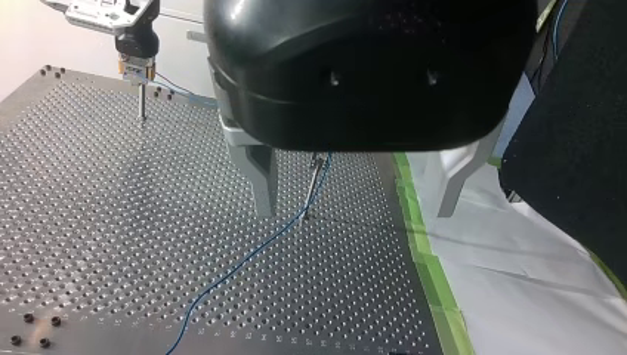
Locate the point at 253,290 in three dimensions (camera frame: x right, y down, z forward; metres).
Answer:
(-0.093, 0.141, 0.641)

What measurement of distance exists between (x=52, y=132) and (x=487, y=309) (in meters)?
0.824

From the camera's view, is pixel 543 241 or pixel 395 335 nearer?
pixel 395 335

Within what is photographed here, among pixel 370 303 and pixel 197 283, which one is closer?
pixel 197 283

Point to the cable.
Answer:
(241,262)

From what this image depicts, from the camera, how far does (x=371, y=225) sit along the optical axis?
2.734ft

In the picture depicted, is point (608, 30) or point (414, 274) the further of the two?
point (608, 30)

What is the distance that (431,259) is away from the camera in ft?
2.611

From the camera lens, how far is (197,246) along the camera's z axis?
68.4cm

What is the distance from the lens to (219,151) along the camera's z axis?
2.981 ft

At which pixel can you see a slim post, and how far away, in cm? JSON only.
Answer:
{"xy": [312, 185], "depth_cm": 76.8}

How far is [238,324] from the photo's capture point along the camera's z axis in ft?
1.934

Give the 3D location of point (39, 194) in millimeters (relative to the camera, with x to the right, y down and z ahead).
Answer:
(-429, 4, 692)

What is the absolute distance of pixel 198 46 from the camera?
1463 millimetres

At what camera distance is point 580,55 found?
0.955m

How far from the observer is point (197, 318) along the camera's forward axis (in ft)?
1.914

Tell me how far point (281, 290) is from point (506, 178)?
72.1cm

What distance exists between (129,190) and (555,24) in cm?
130.9

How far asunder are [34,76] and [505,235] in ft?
3.457
